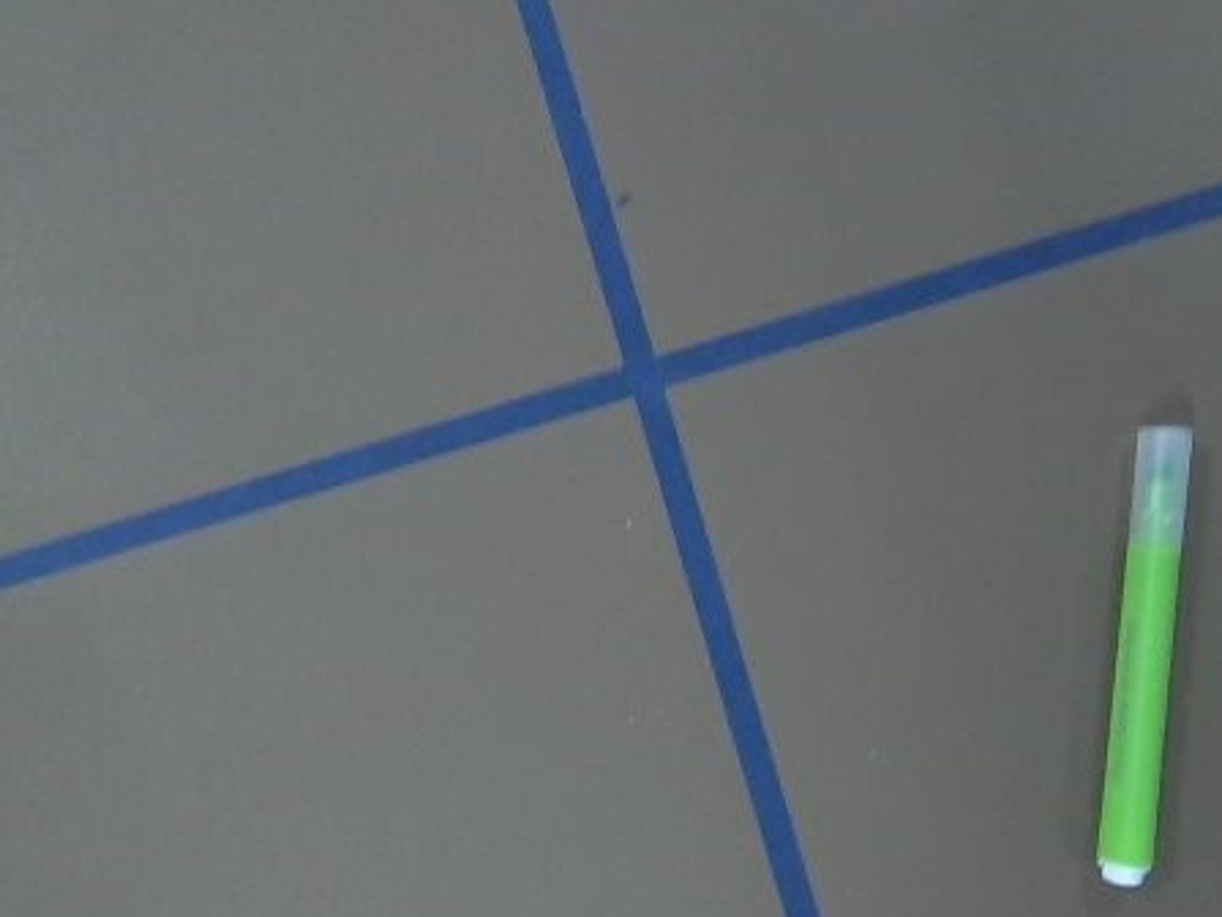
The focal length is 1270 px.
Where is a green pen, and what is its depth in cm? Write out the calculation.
Location: (1163, 446)
Edge pixels: (1122, 886), (1166, 427)
Size in the image = √((1166 - 1122)² + (886 - 427)²) = 461 px
Real size ≈ 13.7 cm
Distance = focal length × real size / size in the image = 1270 × 13.7 / 461 = 37.7 cm
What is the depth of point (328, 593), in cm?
39.5
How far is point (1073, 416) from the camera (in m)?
0.39
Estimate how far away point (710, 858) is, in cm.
38.9
